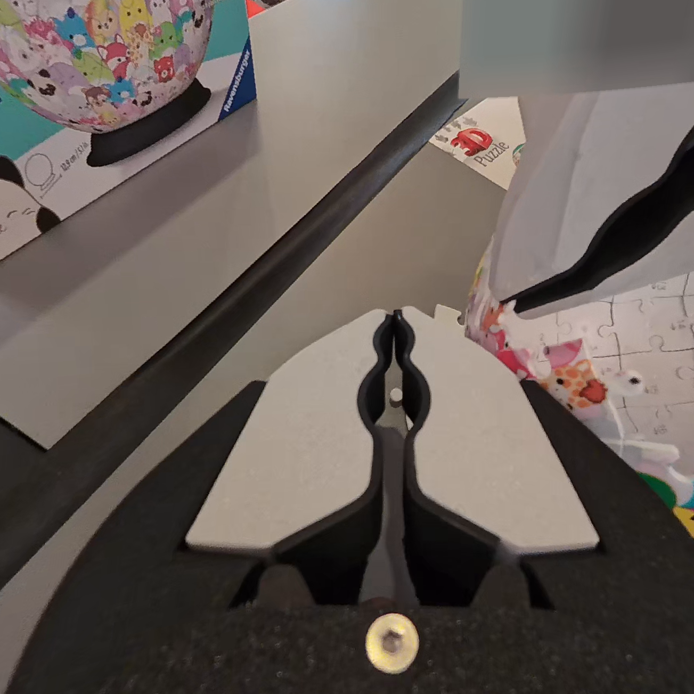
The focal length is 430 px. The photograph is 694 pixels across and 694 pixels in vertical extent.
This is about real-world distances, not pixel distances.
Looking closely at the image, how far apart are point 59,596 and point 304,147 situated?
0.26 m

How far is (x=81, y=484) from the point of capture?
167 millimetres

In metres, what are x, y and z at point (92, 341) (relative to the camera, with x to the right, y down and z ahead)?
(-0.105, -0.002, 0.196)

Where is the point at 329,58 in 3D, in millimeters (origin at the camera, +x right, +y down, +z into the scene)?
(-10, -216, 324)

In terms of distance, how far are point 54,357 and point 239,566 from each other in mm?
166

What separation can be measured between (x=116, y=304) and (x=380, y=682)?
199 millimetres

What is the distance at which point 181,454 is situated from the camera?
8.2cm

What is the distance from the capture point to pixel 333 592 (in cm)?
15.0

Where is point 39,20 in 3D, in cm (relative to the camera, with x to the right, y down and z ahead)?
(-11.3, -12.3, 17.7)

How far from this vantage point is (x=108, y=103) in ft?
0.70

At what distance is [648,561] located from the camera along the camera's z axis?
0.184ft

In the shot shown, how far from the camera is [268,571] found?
2.40 inches

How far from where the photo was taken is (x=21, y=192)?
0.673 feet

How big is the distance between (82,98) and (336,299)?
14.0 centimetres

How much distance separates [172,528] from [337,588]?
3.99 inches

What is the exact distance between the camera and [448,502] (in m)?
0.07

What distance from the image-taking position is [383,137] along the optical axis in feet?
0.92
